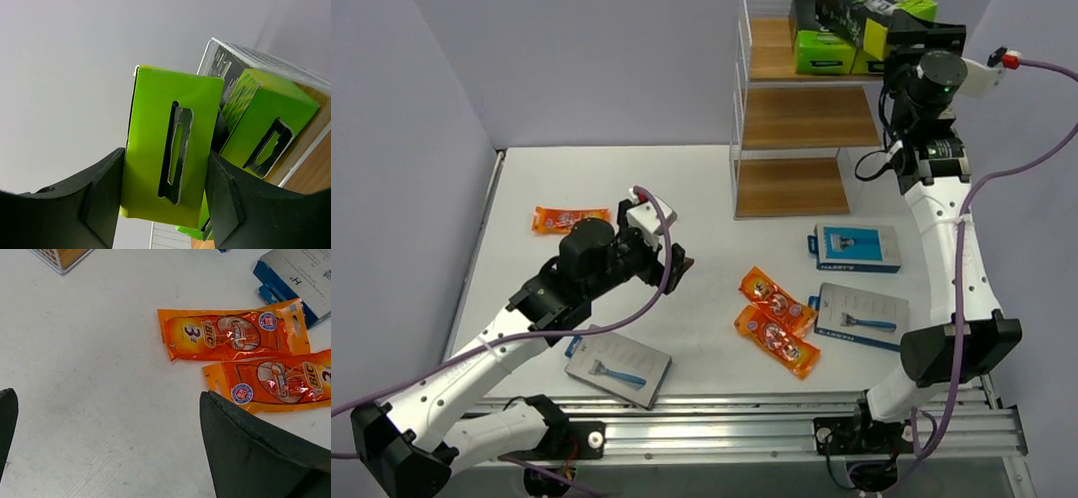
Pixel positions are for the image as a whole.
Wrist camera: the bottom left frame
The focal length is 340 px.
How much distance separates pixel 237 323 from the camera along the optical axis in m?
0.454

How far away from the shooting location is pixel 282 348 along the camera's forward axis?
444 millimetres

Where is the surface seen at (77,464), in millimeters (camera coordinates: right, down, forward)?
(-101, 105, 392)

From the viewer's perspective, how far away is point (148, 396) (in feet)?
1.401

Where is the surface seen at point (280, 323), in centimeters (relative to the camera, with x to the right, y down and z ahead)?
(14.4, -6.3, 45.1)

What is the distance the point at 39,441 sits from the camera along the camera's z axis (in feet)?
1.301

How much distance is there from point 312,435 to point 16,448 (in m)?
0.348

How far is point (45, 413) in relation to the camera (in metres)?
0.409

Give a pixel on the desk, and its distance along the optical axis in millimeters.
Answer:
[19,344], 438 millimeters

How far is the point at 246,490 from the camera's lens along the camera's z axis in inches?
3.95

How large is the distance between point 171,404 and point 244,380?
0.092m

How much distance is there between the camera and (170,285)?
1.598ft

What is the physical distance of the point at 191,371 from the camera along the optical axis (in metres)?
0.443

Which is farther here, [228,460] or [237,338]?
[237,338]

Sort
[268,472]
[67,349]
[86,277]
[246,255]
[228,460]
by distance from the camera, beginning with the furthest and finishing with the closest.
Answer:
[246,255] → [86,277] → [67,349] → [228,460] → [268,472]

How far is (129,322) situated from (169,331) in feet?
0.198

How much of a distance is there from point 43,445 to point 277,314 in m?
0.334

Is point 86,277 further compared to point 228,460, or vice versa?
point 86,277
